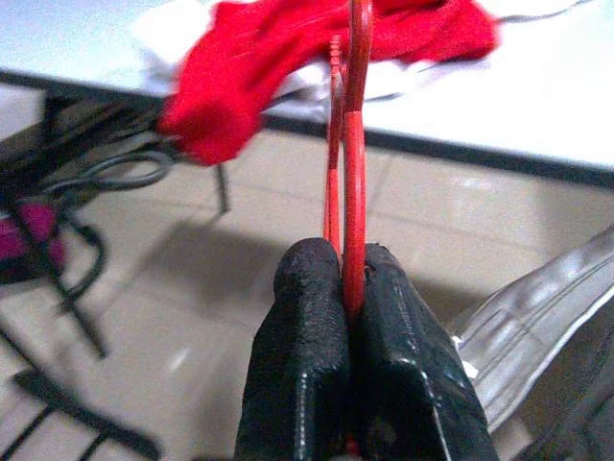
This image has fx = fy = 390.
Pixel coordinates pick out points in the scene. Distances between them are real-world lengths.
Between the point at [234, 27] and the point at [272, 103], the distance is 5.7 cm.
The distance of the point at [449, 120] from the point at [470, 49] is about 11.0 cm.
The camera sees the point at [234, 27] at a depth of 25.9 cm.
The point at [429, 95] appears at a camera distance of 27.0 cm.
